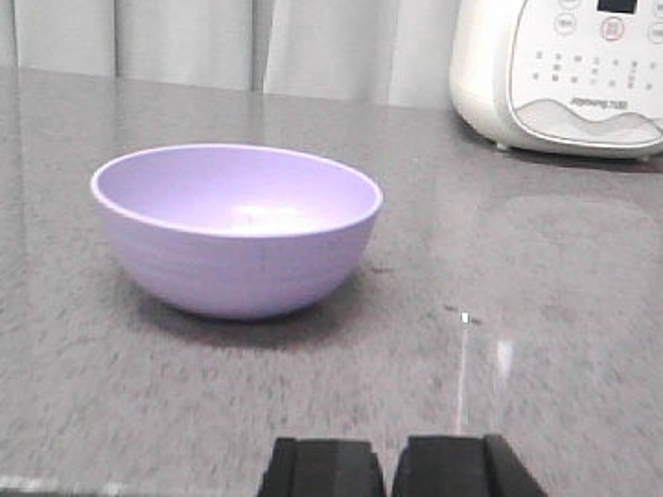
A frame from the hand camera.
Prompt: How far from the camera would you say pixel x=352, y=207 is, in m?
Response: 0.47 m

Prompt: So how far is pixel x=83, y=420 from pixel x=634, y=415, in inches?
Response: 9 in

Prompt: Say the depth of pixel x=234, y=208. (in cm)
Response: 50 cm

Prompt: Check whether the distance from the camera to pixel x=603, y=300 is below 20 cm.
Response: nope

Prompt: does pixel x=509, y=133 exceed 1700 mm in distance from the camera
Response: nope

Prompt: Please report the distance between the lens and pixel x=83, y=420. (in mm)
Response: 349 mm

